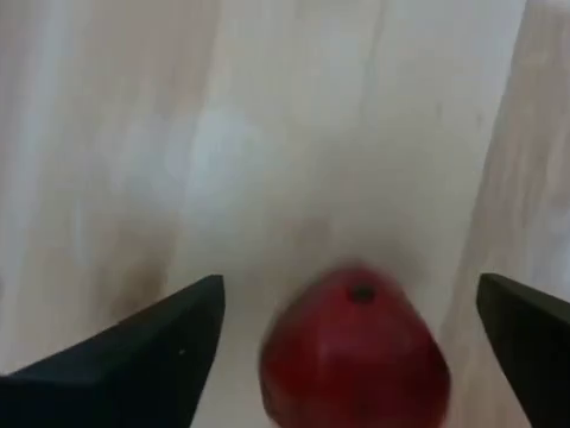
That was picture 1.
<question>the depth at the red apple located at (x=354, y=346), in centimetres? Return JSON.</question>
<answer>{"value_cm": 8.6}</answer>
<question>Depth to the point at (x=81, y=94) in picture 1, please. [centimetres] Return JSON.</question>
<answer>{"value_cm": 11.8}</answer>
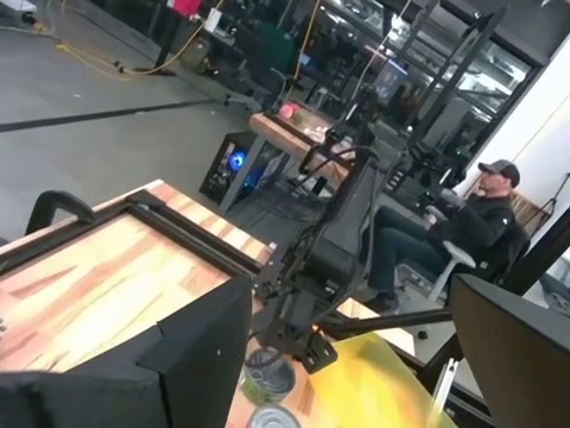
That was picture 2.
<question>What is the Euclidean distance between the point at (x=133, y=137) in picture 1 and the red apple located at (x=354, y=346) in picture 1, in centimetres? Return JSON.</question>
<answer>{"value_cm": 8.7}</answer>
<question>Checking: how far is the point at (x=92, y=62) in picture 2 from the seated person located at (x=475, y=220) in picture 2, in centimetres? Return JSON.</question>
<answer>{"value_cm": 391.2}</answer>
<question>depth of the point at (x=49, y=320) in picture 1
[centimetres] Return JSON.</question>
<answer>{"value_cm": 12.4}</answer>
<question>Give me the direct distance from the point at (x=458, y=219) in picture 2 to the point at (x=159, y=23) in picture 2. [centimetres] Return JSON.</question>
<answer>{"value_cm": 461.1}</answer>
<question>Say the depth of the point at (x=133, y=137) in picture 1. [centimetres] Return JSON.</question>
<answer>{"value_cm": 11.9}</answer>
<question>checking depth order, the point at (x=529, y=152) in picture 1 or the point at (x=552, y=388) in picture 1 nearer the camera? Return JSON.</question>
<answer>{"value": "point at (x=552, y=388) in picture 1"}</answer>
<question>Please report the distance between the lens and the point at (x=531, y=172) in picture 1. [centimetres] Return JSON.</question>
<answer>{"value_cm": 12.2}</answer>
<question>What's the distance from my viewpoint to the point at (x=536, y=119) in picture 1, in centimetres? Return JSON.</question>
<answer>{"value_cm": 12.1}</answer>
